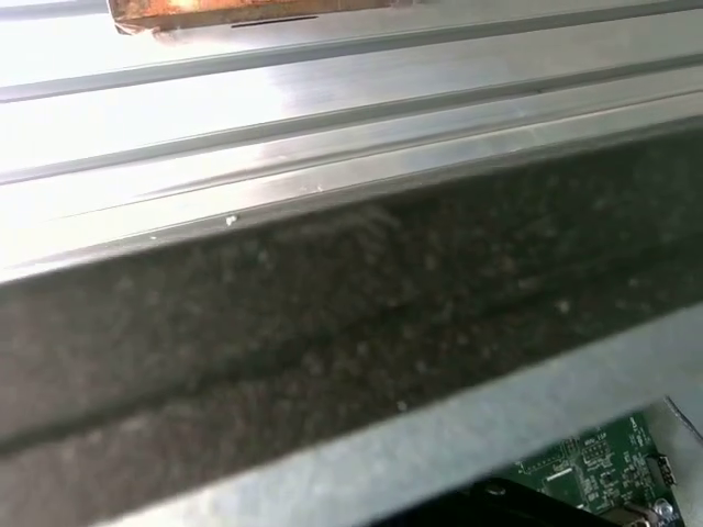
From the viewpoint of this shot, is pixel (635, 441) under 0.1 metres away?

No

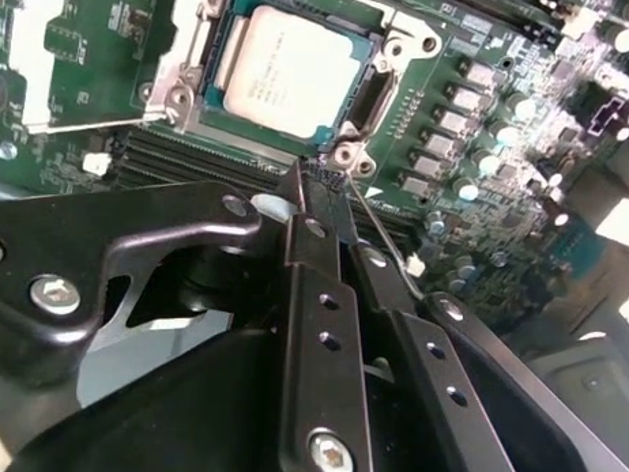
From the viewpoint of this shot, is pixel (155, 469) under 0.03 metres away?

No

